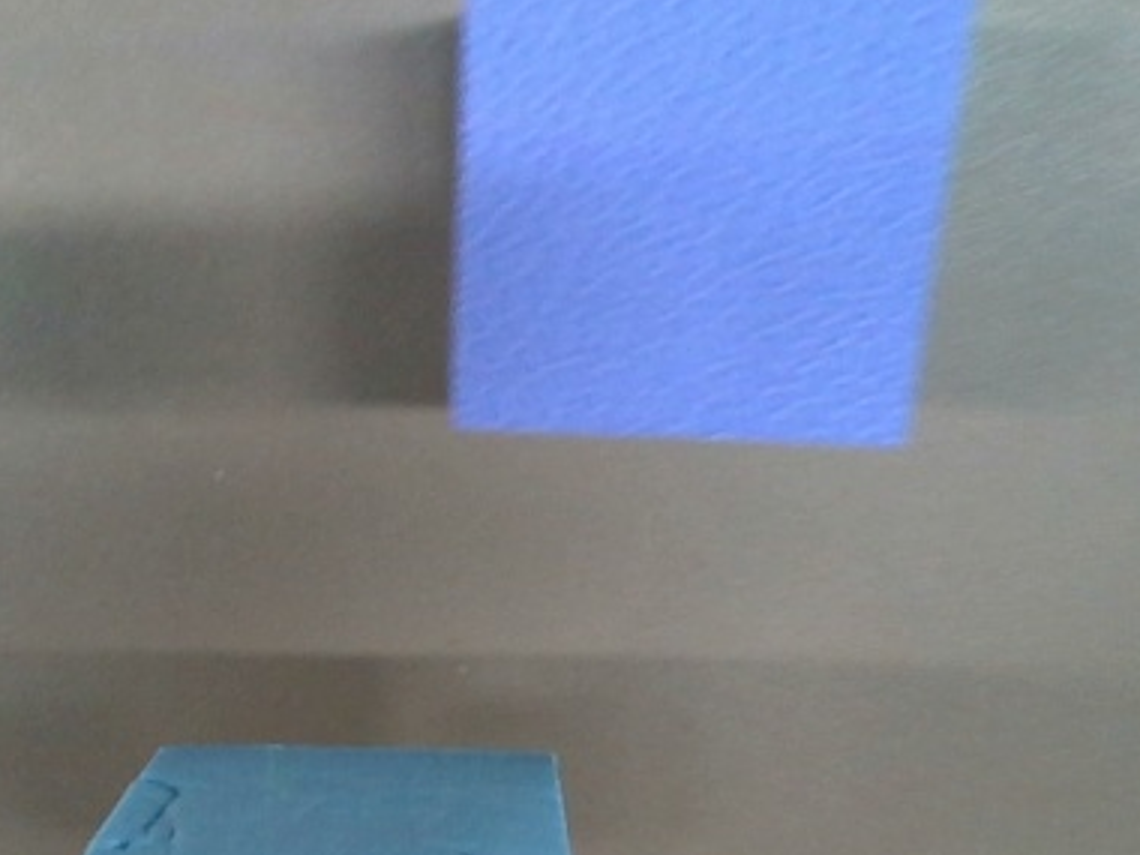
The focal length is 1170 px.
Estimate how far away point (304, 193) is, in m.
0.201
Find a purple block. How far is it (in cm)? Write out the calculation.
Location: (700, 184)
Endpoints: (458, 174), (949, 194)
Size in pixels = sqrt((949 - 458)**2 + (194 - 174)**2) = 491 px
Real size ~ 5.9 cm
Depth = focal length * real size / size in pixels = 1170 * 5.9 / 491 = 14.1 cm
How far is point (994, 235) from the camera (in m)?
0.194
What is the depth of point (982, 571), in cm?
21.3
